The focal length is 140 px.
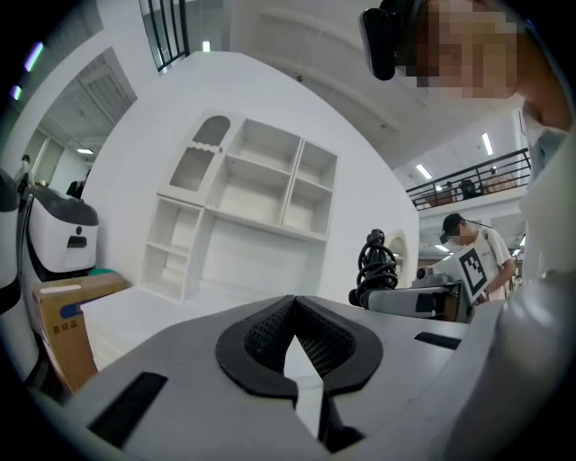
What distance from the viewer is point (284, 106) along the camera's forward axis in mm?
998

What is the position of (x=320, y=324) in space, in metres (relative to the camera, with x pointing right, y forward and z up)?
(0.019, 0.074, -0.058)

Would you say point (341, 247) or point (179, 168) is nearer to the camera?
point (179, 168)

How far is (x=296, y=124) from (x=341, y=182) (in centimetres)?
65.7

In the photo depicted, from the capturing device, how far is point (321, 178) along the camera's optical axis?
992 mm

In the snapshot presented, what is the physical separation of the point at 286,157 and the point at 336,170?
1.252ft

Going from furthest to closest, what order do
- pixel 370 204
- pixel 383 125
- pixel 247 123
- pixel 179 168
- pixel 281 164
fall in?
pixel 383 125 → pixel 370 204 → pixel 281 164 → pixel 247 123 → pixel 179 168

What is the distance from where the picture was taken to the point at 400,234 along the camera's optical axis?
4.600 ft

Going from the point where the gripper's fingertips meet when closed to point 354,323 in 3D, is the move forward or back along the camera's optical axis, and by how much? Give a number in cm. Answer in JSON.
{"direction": "back", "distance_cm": 4.8}

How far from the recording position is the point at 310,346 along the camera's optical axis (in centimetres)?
8.2

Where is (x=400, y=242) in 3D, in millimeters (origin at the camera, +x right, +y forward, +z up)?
(1402, 1449, -144)

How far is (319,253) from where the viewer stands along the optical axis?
841mm

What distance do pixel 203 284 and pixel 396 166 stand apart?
5.690 metres

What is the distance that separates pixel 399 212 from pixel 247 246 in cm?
184.6

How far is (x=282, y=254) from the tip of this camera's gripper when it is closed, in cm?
83.3

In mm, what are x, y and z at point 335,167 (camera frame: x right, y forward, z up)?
(309, 870, 450)

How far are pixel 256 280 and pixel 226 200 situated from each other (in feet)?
1.835

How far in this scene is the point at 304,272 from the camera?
931 mm

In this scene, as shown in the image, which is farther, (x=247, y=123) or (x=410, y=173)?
(x=410, y=173)

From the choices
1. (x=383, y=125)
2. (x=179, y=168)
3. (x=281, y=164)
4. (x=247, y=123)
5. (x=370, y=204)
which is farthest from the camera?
(x=383, y=125)

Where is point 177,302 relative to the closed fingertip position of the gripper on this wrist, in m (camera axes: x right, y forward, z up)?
(-0.552, 0.385, -0.292)

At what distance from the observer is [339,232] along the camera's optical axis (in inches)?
42.86

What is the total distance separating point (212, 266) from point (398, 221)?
6.616 feet

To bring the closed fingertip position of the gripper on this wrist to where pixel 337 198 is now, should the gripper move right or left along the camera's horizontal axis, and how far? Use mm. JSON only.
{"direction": "right", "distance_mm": 385}

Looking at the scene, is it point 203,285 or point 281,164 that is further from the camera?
point 281,164

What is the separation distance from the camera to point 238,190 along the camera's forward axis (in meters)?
0.840

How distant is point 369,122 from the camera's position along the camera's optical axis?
3.284 metres
